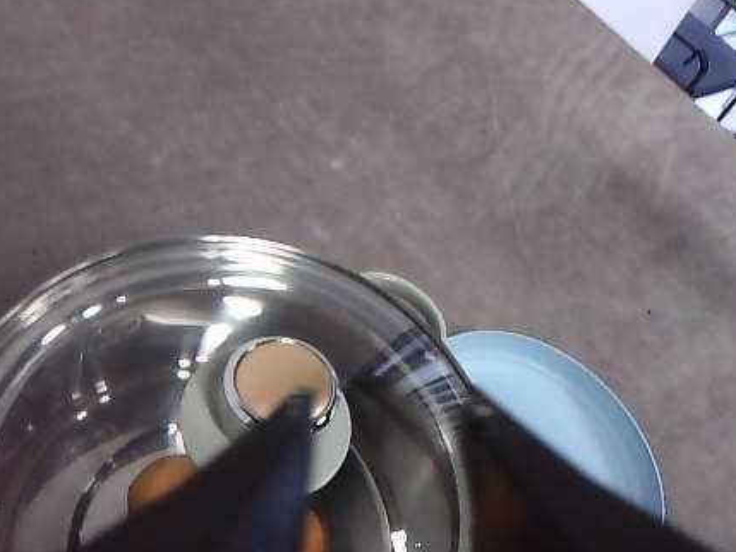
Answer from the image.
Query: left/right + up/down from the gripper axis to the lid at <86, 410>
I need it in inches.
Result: 5.6 in left and 4.9 in down
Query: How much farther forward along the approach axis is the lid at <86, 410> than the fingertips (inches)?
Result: 8.0 in
